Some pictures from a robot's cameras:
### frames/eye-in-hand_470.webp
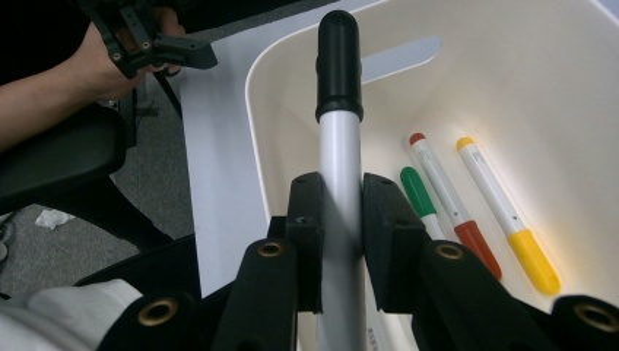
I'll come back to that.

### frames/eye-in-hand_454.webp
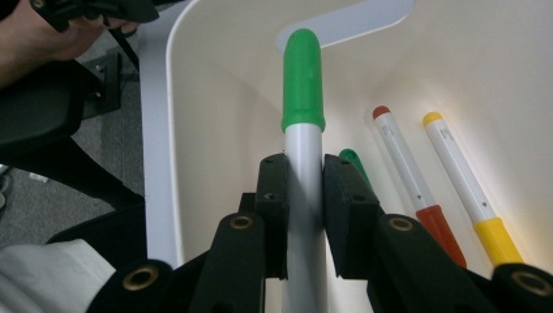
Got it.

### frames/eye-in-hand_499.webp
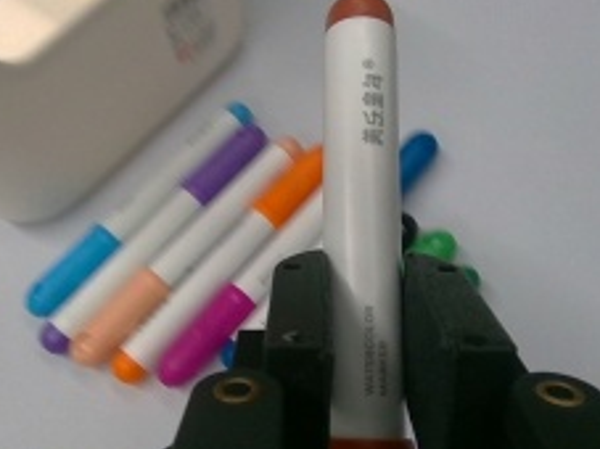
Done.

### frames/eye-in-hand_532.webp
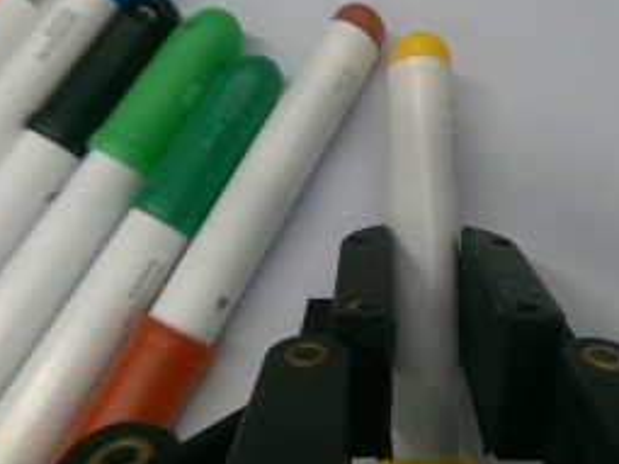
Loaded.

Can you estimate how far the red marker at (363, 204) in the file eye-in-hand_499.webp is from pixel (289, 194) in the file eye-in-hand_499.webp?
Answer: 16.0 cm
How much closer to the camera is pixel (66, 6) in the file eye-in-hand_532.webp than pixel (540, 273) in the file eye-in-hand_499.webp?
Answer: 9.7 cm
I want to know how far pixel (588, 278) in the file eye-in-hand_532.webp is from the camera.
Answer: 11.5 cm
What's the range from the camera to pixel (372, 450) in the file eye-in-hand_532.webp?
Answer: 7.5 cm
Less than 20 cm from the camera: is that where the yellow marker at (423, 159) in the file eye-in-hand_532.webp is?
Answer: yes
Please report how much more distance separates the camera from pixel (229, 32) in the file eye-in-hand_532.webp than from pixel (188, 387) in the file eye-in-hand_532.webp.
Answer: 2.4 cm
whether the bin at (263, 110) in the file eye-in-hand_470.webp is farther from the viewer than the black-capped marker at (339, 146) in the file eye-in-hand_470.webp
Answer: yes
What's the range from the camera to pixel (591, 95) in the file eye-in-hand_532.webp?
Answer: 12.8 cm
